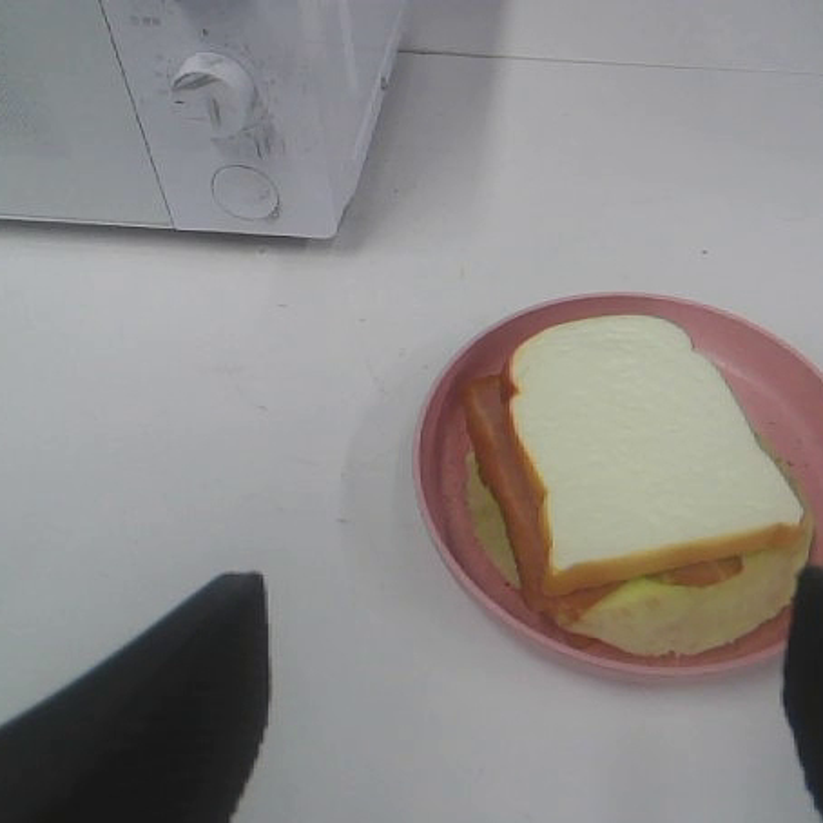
Ignoring sideways offset, the microwave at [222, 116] is ahead of the fingertips along the gripper's pointing direction by 36.5 cm.
The end effector reaches the round door button at [245, 191] with its fingertips after moving 14.6 cm left, 0.2 cm up and 40.5 cm forward.
The lateral correction needed for the pink plate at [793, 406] is to the right.
The lateral shift required before the jaws line up with the sandwich is 5.3 cm right.
For alignment with the microwave, the direction of travel is left.
Along the gripper's pointing direction, the sandwich lies ahead of the fingertips by 21.6 cm.
